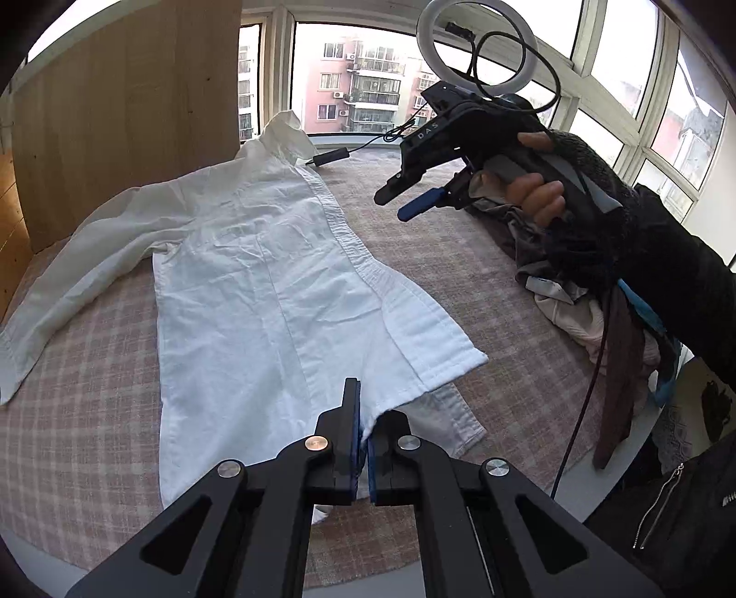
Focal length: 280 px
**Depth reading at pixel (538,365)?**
It's about 26.6 cm away.

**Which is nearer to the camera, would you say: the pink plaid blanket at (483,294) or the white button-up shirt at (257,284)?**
Pretty sure it's the white button-up shirt.

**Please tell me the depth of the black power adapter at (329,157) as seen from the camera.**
47.7 cm.

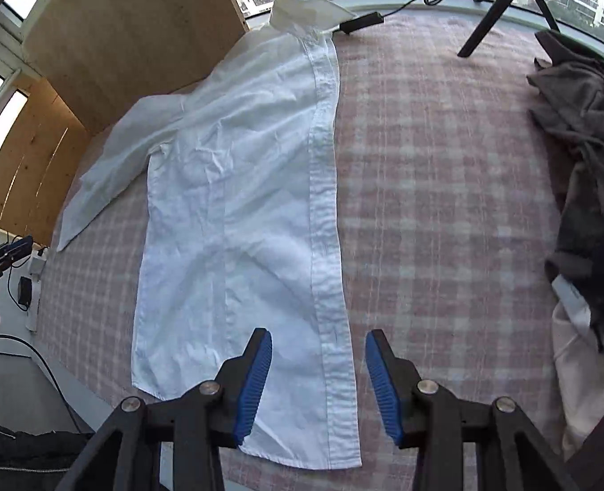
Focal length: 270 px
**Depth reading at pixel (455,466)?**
It's about 3.9 cm away.

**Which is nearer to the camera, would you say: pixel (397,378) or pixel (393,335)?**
Pretty sure it's pixel (397,378).

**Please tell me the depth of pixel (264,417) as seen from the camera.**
20.0 cm.

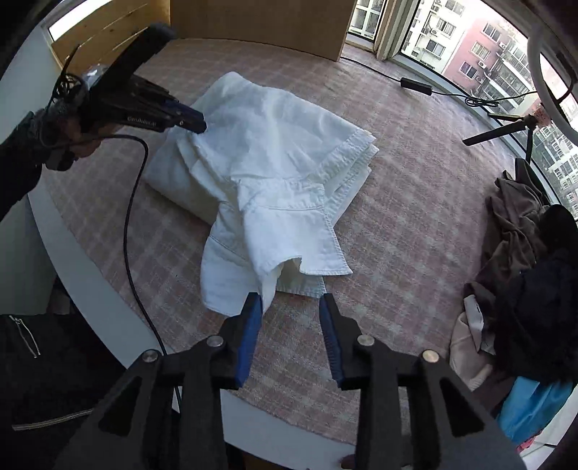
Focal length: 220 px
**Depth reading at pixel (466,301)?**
It's about 20.4 cm away.

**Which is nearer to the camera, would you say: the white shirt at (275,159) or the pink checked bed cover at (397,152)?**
Pretty sure it's the white shirt.

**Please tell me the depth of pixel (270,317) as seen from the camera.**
20.0 cm.

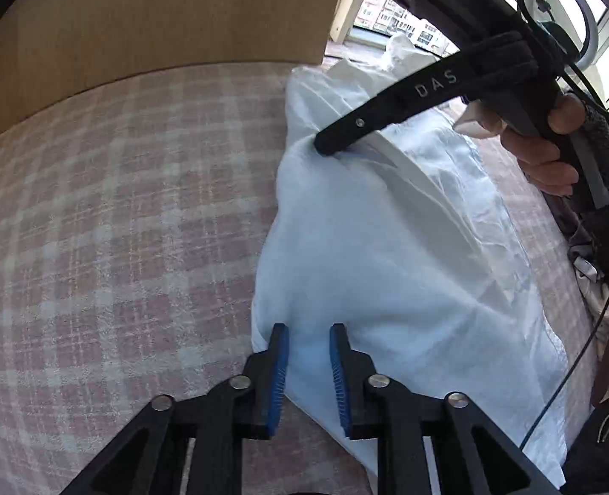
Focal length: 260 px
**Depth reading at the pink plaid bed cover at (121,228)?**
It's about 13.1 cm away.

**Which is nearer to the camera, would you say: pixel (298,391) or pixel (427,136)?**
Pretty sure it's pixel (298,391).

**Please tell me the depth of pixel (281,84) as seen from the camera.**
22.8 cm.

